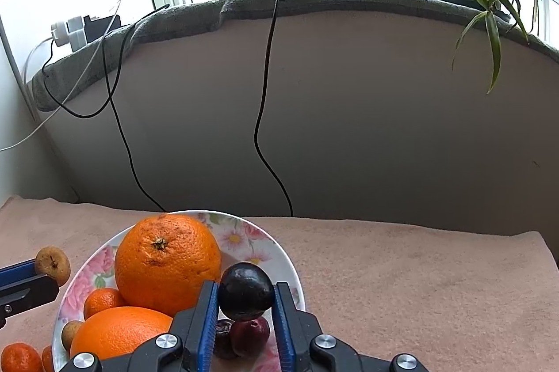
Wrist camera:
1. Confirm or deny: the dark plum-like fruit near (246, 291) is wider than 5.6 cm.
no
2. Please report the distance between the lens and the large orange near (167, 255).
15.1 cm
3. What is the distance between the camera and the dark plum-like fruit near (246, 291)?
10.9 cm
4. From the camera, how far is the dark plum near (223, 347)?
14.1 cm
